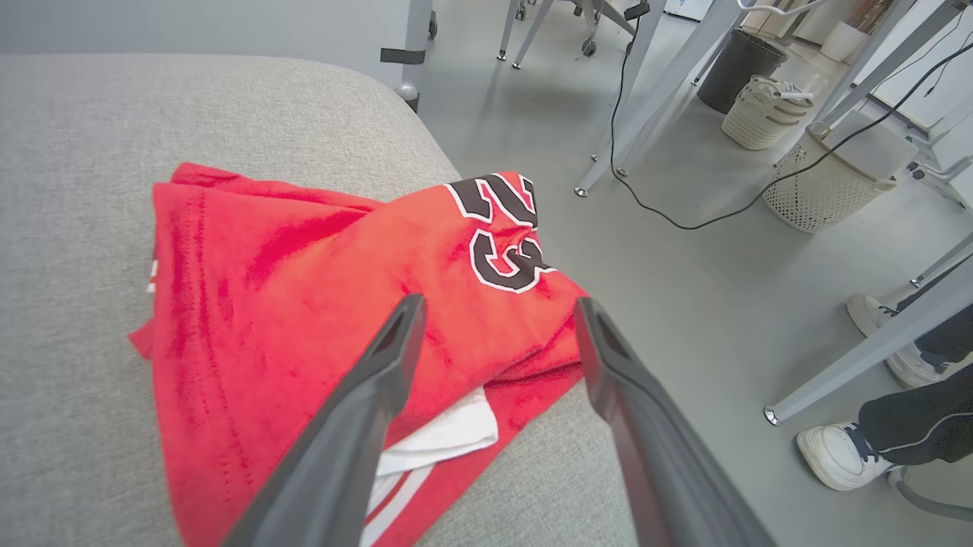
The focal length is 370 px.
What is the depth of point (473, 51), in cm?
168.0
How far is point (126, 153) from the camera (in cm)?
22.1
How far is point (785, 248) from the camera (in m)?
1.31
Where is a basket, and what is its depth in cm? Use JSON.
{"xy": [751, 128], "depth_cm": 165.4}
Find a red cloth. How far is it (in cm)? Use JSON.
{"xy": [292, 263], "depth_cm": 18.8}
